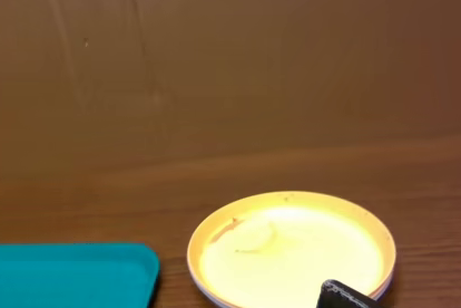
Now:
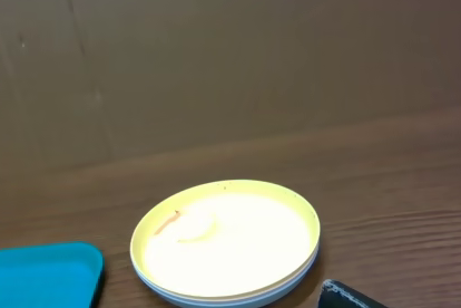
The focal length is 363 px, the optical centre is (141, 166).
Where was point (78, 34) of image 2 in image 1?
[141, 35]
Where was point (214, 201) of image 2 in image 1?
[274, 212]
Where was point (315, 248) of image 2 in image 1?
[390, 273]
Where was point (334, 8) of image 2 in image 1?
[419, 12]
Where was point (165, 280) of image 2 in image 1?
[223, 291]
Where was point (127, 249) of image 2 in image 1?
[183, 254]
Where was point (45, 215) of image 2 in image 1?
[99, 213]
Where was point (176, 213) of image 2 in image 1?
[234, 221]
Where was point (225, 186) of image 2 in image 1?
[287, 198]
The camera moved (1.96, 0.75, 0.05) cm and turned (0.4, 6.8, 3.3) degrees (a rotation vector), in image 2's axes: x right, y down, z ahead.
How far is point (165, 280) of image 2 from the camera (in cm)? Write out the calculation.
In image 1: (223, 291)
Lens distortion: small
With the camera's turn undone = (223, 291) rotated by (-0.4, -6.8, -3.3) degrees = (186, 288)
Disparity in x = 186 - 165 = 21 px
Pixels from centre = 186 - 141 = 45 px
Depth = (focal length · move right - pixels from centre · move ahead) / disparity = (363 · 1.96 - 45 · 0.05) / 21 = (711.48 - 2.25) / 21 = 709.23 / 21 = 33.8 cm
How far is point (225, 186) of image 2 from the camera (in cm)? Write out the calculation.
In image 1: (287, 198)
Lens distortion: small
With the camera's turn undone = (287, 198) rotated by (-0.4, -6.8, -3.3) degrees = (241, 192)
Disparity in x = 241 - 225 = 16 px
Pixels from centre = 241 - 141 = 100 px
Depth = (focal length · move right - pixels from centre · move ahead) / disparity = (363 · 1.96 - 100 · 0.05) / 16 = (711.48 - 5) / 16 = 706.48 / 16 = 44.2 cm
